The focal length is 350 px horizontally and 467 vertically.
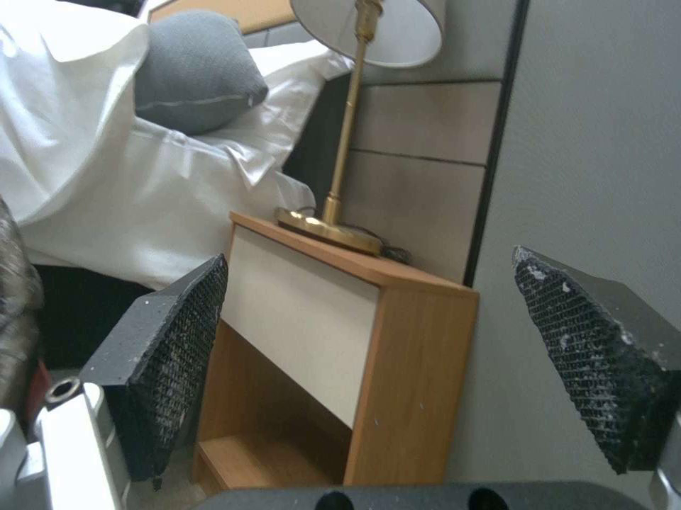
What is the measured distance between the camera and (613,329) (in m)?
0.081

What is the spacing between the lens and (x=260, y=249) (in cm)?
59.8

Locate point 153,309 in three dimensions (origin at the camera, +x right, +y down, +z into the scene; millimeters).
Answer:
(-50, 11, 92)

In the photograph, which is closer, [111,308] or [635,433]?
[635,433]

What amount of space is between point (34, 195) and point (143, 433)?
492mm

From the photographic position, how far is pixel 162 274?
58.7 cm

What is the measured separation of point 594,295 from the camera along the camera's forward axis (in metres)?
0.089

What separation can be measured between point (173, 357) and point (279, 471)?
2.414 feet

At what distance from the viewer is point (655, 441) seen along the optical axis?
0.077 m

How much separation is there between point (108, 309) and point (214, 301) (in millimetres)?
602

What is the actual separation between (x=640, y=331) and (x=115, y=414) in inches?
4.64

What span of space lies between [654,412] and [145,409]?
0.363ft

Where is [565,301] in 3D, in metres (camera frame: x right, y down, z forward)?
(0.063, 0.010, 0.097)

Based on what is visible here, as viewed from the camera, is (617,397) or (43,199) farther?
(43,199)

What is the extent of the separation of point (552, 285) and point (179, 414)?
0.109 meters

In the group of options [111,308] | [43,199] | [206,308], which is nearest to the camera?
[206,308]

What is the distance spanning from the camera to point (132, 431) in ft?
0.249

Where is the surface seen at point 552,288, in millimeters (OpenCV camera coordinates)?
(62, 8, 102)

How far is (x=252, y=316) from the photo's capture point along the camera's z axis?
610mm

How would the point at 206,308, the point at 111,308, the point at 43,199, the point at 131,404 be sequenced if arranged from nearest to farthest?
the point at 131,404 → the point at 206,308 → the point at 43,199 → the point at 111,308

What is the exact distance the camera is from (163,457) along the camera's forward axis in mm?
84

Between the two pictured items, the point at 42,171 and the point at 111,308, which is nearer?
the point at 42,171

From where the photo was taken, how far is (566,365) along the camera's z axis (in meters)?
0.098
